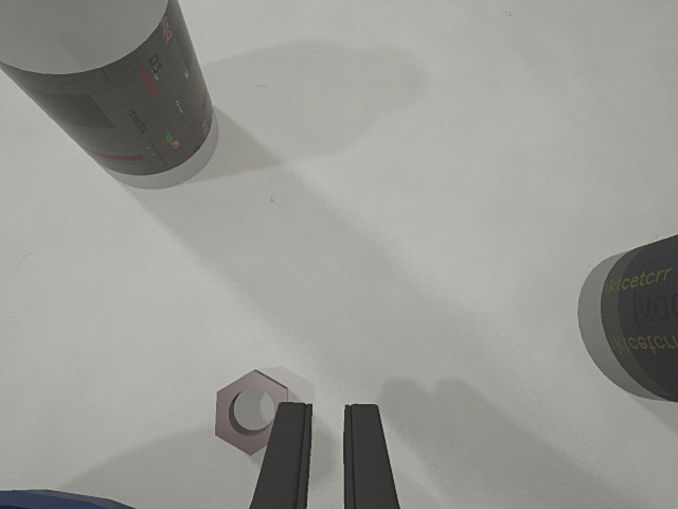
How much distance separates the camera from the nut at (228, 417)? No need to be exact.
About 153 millimeters
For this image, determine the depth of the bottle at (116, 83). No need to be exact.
About 118 millimeters
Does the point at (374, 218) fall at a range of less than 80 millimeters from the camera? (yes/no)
No
